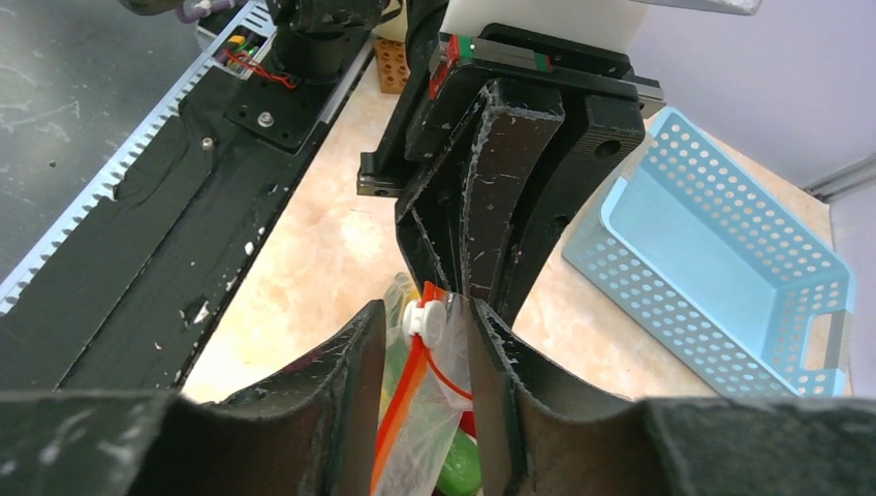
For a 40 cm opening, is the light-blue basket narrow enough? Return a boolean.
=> true
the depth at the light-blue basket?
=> 54.5 cm
